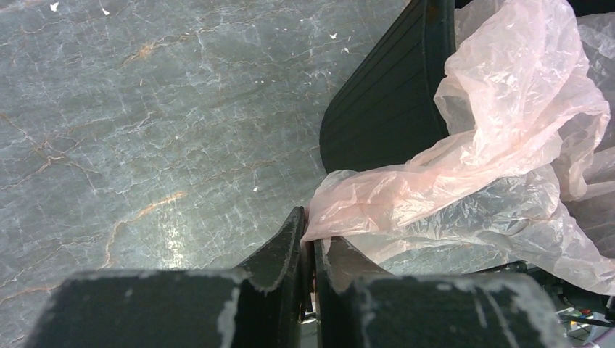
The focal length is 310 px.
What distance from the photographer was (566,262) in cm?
14.1

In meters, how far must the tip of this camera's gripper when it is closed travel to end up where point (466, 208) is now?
0.073

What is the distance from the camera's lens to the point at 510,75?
0.117 metres

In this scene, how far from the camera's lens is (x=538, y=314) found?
0.099 ft

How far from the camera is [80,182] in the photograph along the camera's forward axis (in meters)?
0.326

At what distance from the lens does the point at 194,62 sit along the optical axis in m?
0.366

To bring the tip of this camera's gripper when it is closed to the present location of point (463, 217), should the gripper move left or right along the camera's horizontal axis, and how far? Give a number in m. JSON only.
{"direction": "right", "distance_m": 0.072}

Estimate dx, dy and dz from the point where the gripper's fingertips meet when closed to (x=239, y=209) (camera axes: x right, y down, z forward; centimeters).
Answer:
(-8.4, 2.2, 21.9)

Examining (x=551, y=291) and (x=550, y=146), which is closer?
(x=550, y=146)

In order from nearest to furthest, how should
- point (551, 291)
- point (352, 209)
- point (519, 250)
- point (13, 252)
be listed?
1. point (352, 209)
2. point (519, 250)
3. point (13, 252)
4. point (551, 291)

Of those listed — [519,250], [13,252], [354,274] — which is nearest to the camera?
[354,274]

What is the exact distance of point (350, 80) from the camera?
31.6 cm

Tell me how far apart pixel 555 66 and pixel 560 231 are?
70 mm

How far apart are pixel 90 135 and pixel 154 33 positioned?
0.441 feet

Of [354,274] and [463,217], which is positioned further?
[463,217]

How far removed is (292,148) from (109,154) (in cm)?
20.2

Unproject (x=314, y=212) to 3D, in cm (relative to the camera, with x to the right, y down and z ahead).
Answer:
(0.1, 1.5, 12.3)

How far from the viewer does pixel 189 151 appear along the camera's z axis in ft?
1.173

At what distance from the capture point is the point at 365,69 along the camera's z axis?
262 mm

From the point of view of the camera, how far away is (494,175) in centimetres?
11.7

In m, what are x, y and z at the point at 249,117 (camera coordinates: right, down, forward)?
(-0.076, -0.069, 0.379)

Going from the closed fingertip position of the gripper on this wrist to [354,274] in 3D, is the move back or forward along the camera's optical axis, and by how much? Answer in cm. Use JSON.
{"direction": "back", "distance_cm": 7.6}

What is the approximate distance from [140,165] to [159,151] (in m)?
0.025

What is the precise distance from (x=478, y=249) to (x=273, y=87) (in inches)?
14.53

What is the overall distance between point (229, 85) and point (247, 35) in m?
0.070

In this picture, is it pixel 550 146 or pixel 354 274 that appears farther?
pixel 550 146

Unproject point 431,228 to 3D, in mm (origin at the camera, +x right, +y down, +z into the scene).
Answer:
(56, 25, 147)
